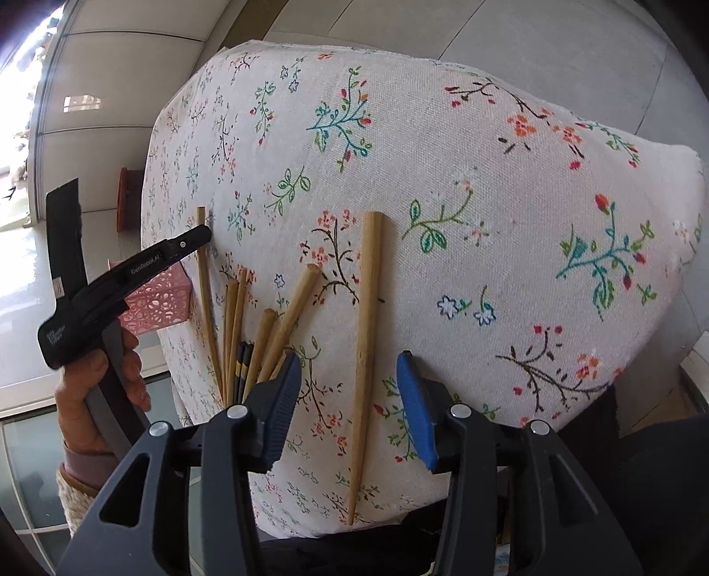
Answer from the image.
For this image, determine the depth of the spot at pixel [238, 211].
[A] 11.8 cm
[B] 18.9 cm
[B] 18.9 cm
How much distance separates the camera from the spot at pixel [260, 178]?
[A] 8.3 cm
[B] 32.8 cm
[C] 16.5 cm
[C] 16.5 cm
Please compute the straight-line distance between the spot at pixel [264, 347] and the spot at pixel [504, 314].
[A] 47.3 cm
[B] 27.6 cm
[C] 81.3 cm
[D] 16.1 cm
[D] 16.1 cm
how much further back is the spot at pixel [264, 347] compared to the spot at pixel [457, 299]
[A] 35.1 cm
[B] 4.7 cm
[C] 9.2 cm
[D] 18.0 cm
[C] 9.2 cm
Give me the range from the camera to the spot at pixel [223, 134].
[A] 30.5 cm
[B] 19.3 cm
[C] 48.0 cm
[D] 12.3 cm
[B] 19.3 cm
